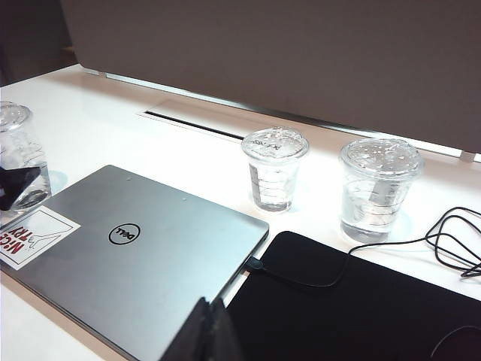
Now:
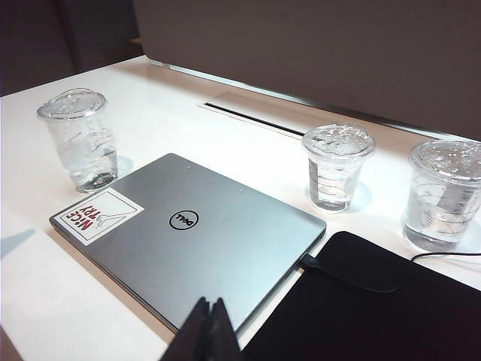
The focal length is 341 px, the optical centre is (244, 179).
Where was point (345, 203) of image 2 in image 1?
[286, 203]
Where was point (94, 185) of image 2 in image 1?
[24, 204]
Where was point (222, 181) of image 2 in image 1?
[165, 191]
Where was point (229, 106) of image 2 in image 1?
[170, 113]
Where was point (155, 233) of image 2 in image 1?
[94, 250]
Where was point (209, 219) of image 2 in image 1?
[151, 231]
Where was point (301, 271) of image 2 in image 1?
[246, 274]
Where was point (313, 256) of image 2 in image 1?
[258, 258]
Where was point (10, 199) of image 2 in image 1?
out of view
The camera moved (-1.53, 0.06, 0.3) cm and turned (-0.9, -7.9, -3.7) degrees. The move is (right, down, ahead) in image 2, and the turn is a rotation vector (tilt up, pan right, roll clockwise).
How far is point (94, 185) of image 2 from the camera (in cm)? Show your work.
Same point in image 1: (24, 204)
Lens distortion: small
With the camera's turn undone = (24, 204) rotated by (0.9, 7.9, 3.7) degrees = (85, 185)
Shift in x = 85 − 94 = -9 px, too small to triangulate
Estimated depth ≈ 56.4 cm
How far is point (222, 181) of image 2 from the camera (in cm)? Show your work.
Same point in image 1: (165, 191)
Lens distortion: small
With the camera's turn undone = (165, 191) rotated by (0.9, 7.9, 3.7) degrees = (213, 182)
Shift in x = 213 − 222 = -9 px, too small to triangulate
Estimated depth ≈ 54.4 cm
